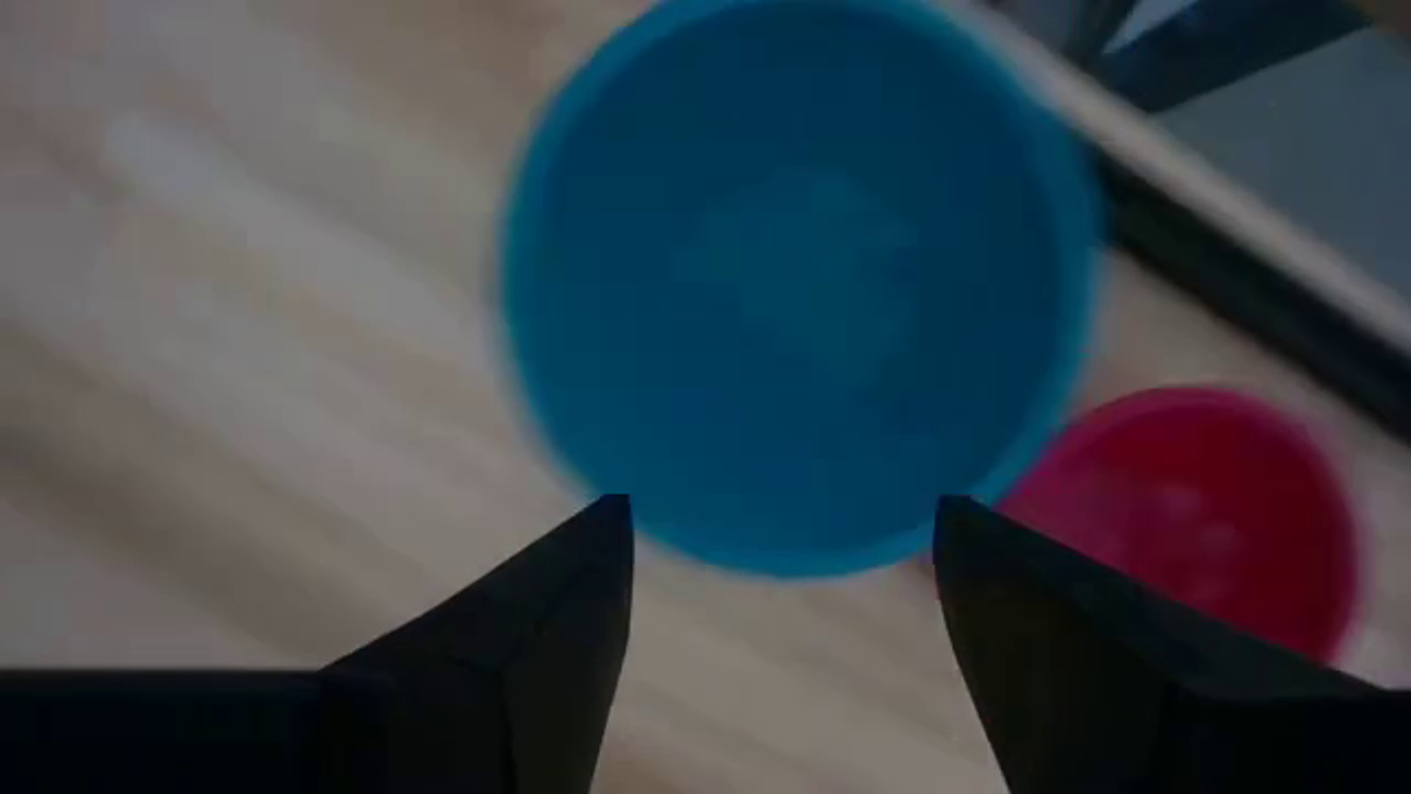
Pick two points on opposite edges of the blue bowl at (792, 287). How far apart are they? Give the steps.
Real size ≈ 15.4 cm
Opposite edges: (501, 288), (1092, 288)
Size in pixels = 1092 - 501 = 591 px
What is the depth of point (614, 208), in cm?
20.9
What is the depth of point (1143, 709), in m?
0.062
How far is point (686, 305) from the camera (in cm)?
23.8
